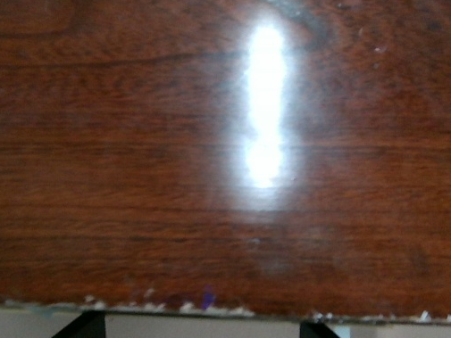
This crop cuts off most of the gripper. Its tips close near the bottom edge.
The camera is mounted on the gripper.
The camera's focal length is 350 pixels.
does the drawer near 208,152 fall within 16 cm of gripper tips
Yes.
